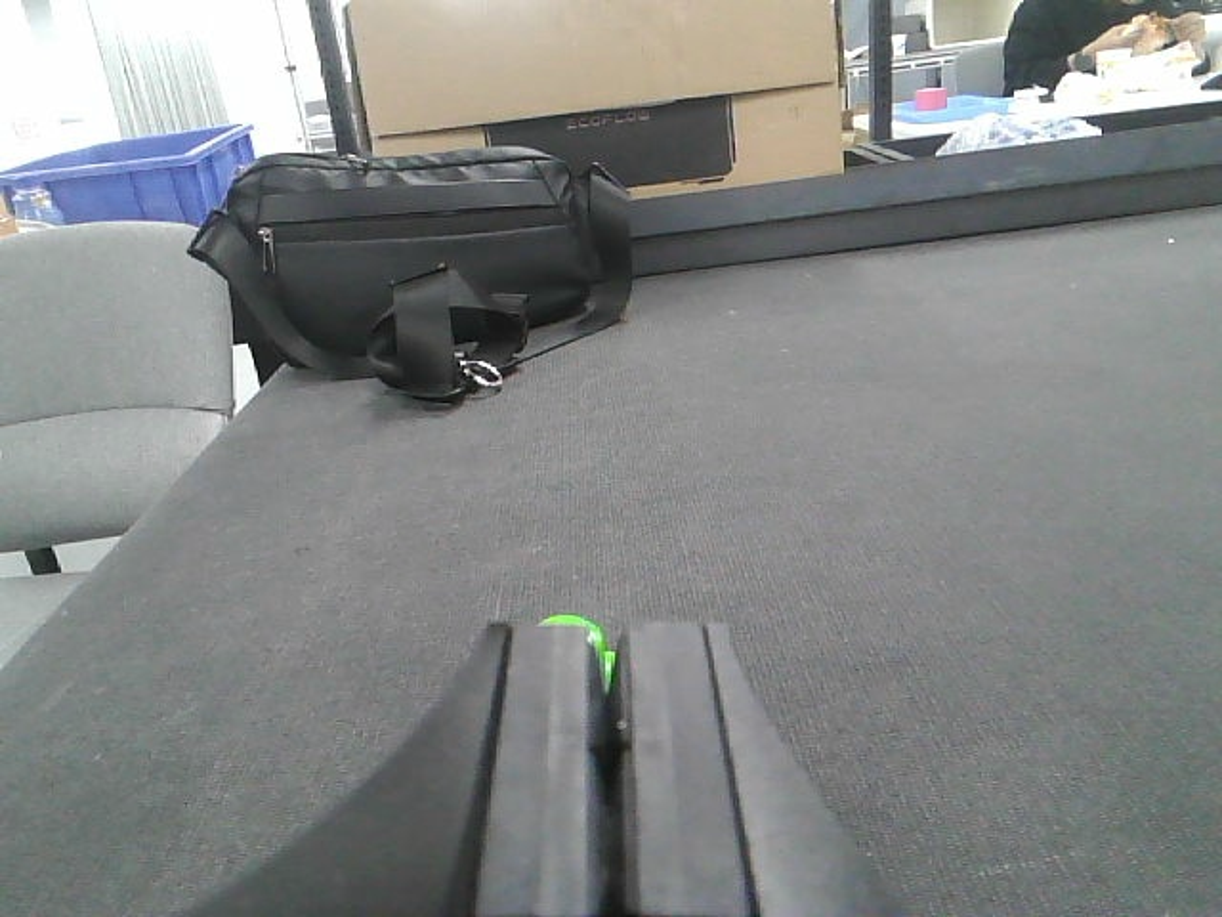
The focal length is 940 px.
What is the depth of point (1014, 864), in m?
0.258
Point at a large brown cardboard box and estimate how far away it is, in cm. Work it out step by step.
Position in the image: (680, 94)
Edges: (363, 98), (839, 98)
Apparent size = 839 - 363 = 476 px
Physical size ≈ 45.0 cm
Distance from the camera = focal length × physical size / apparent size = 940 × 45.0 / 476 = 88.9 cm
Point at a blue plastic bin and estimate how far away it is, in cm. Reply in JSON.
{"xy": [172, 176], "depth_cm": 139.5}
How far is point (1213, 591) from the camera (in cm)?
35.7
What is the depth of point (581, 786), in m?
0.078
